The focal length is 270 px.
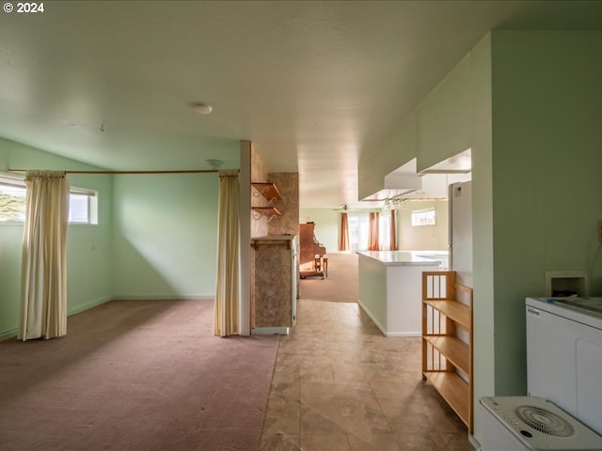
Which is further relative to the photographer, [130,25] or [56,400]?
[56,400]

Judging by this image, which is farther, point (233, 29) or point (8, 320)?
point (8, 320)

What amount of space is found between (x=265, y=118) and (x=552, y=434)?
2.60 m

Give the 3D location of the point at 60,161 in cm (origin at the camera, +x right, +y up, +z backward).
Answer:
(-339, 91, -383)

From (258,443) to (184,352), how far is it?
1535 millimetres

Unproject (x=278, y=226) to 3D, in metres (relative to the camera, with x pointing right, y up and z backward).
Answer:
(-0.40, -0.03, -4.94)

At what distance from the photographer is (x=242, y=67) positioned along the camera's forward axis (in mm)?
1667

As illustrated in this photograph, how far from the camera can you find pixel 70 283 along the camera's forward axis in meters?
4.02

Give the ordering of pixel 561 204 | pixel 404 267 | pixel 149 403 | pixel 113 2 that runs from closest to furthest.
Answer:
1. pixel 113 2
2. pixel 561 204
3. pixel 149 403
4. pixel 404 267

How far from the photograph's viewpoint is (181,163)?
432 centimetres

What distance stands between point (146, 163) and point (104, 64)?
291 cm

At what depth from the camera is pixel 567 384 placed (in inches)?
43.3

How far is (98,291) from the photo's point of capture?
4566mm

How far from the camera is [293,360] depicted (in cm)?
264

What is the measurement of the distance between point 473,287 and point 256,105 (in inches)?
79.3

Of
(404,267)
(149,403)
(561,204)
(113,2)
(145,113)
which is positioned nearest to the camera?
(113,2)

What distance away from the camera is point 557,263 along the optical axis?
1396 mm

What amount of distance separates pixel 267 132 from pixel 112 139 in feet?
5.87

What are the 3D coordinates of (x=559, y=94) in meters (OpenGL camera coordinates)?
(1.33, 0.67, -1.39)

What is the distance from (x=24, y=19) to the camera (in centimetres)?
129

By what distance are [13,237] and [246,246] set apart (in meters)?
2.79

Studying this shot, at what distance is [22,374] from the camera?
2379 millimetres

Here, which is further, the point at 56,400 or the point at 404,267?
the point at 404,267
